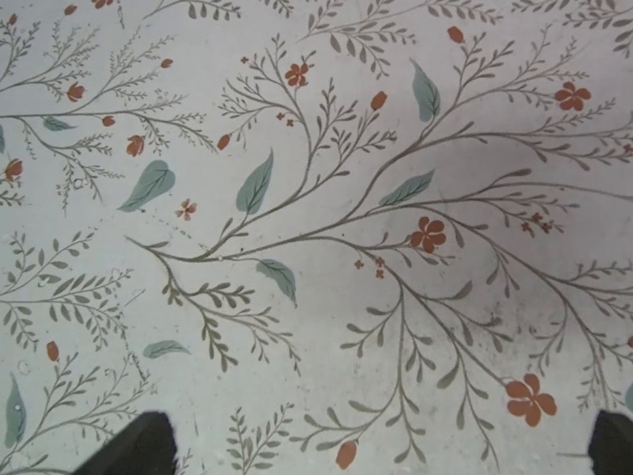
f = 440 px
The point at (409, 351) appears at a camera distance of 7.6 in.
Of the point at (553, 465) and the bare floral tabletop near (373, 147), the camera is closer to the point at (553, 465).
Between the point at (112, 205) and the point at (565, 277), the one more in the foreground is the point at (565, 277).
